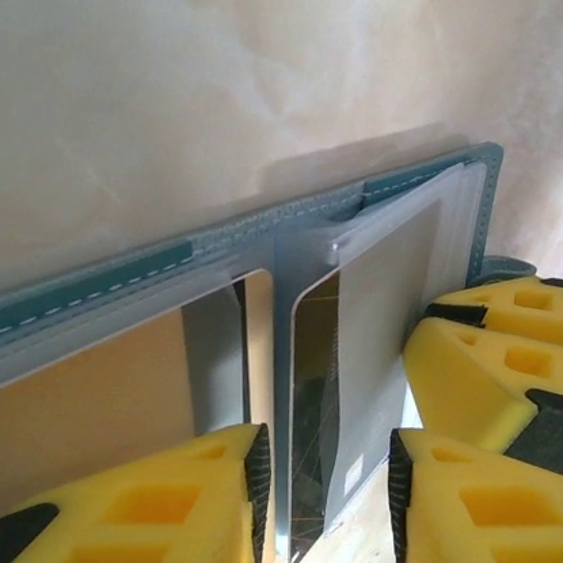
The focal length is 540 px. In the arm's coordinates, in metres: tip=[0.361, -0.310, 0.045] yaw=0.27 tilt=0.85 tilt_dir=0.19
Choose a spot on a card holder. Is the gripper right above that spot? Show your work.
Card holder: pixel (41, 387)
Spot straight below the gripper: (253, 395)
Offset right in the picture ≈ -0.034 m
Offset up in the picture ≈ 0.024 m
Picture right, in the arm's axes = (cos(yaw), sin(yaw)) = (cos(0.27), sin(0.27)) = (0.964, 0.267)
Picture up, in the arm's axes = (-sin(yaw), cos(yaw)) = (-0.267, 0.964)
Move = offset right × picture right + offset up × picture up = -0.034 × (0.964, 0.267) + 0.024 × (-0.267, 0.964) = (-0.039, 0.014) m
New position = tip + move = (0.361, -0.310) + (-0.039, 0.014) = (0.322, -0.296) m
Distance to move = √((-0.039)² + 0.014²) = 0.041 m
Lined up (within 0.02 m)? 0.041 ≥ 0.02, so no
